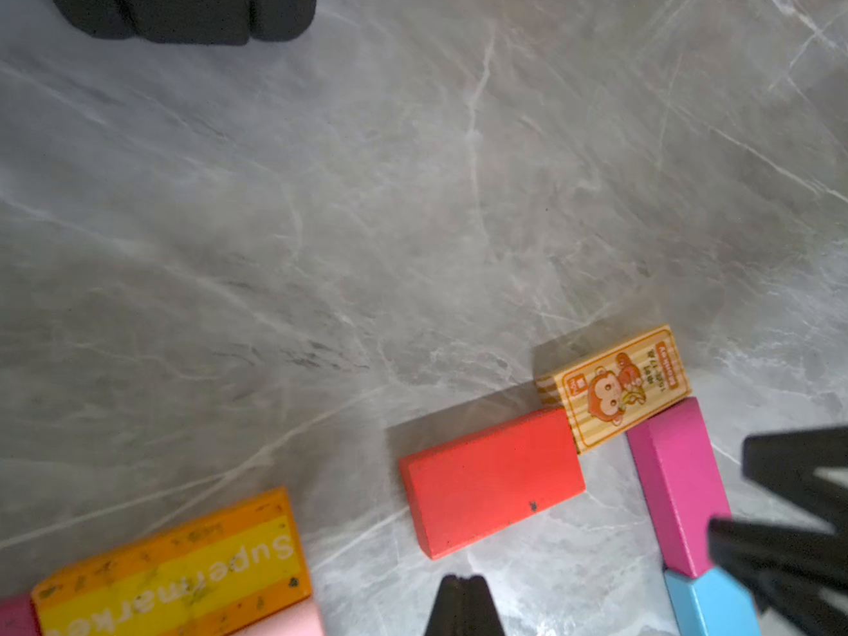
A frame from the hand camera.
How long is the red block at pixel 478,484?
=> Roughly 2.4 in at its longest.
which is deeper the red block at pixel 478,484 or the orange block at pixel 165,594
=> The red block is further.
